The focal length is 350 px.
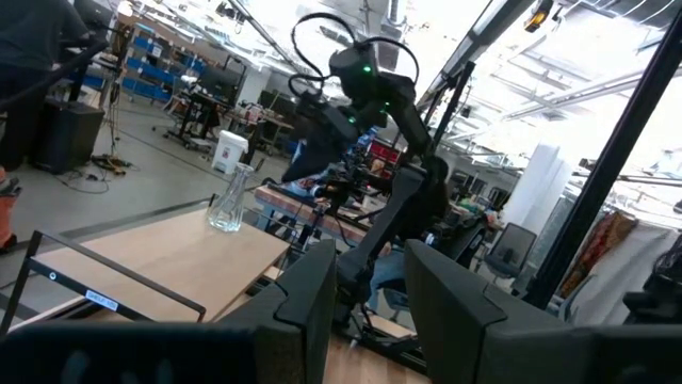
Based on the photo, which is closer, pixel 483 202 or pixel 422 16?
pixel 422 16

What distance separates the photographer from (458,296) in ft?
0.23

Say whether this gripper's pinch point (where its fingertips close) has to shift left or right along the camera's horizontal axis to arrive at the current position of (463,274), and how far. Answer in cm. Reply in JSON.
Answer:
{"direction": "right", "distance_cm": 1.7}

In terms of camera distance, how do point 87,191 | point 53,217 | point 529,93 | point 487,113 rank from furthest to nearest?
point 487,113, point 529,93, point 87,191, point 53,217

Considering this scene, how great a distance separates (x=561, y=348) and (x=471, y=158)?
17.792 ft

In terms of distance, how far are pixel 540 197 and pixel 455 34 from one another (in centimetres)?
234.4

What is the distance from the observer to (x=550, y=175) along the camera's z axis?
4.41 meters

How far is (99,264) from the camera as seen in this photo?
0.41 m

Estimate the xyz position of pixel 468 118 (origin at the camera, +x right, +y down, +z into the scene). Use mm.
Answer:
(1827, -1110, 5027)

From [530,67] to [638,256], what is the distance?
2192 mm

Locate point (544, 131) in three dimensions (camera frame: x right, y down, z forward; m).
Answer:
(2.772, -0.873, 4.731)

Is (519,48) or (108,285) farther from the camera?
(519,48)

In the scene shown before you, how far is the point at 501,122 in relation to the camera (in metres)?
4.82

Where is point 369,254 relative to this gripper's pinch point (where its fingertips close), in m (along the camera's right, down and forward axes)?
(0.046, 0.109, 0.640)

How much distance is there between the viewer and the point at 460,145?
16.748 feet

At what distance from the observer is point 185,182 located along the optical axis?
423.0cm

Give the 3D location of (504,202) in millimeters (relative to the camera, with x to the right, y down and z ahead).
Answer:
(2340, 103, 4987)

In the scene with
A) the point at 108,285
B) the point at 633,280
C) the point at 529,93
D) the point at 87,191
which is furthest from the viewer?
the point at 529,93

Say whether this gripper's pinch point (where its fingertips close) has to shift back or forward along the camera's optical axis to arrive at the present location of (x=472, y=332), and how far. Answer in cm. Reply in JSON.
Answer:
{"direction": "back", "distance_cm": 4.6}

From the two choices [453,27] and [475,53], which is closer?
[475,53]

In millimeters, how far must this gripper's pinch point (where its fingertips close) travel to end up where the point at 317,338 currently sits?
44

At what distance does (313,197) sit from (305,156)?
4.794ft

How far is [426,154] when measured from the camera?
735 mm

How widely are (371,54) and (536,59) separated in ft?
12.80

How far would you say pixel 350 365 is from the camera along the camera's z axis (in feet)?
2.23

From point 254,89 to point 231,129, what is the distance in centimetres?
72.0

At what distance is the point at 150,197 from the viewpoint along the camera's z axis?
340.1 centimetres
